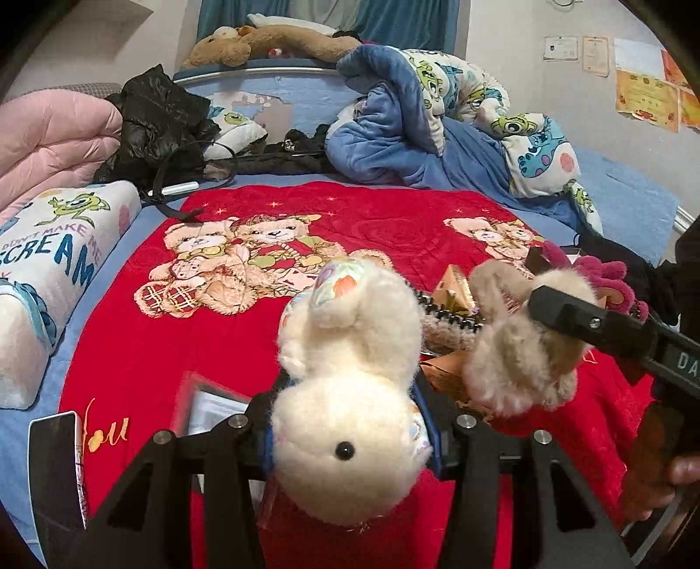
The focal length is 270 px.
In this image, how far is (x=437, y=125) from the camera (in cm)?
75.0

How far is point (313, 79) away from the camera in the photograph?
36.12 inches

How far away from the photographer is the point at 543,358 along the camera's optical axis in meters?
0.108

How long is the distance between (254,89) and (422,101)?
2.607 feet

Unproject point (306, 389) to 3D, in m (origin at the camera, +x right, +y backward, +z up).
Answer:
(-0.014, -0.078, -0.028)

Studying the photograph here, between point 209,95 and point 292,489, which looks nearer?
point 292,489

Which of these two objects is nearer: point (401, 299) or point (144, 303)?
point (401, 299)

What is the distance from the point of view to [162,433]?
63mm

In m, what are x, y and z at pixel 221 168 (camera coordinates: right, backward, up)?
(-0.444, -0.765, 0.449)

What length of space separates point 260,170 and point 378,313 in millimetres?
936

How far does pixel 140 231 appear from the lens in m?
0.406

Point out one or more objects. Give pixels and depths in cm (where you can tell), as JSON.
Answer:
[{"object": "magenta plush", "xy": [607, 281]}, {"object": "SCREAM pillow", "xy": [48, 263]}, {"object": "cream plush rabbit", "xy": [351, 395], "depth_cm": 7.7}, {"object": "card", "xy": [210, 402]}, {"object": "red blanket", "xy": [196, 340], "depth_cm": 21.4}]

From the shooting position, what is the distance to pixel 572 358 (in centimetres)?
10.2

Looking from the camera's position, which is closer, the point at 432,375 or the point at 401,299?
the point at 401,299

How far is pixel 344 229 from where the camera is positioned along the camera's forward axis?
46.7cm

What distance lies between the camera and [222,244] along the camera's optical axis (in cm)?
37.2

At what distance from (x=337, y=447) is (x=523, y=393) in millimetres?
110

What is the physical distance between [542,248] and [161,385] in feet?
1.964
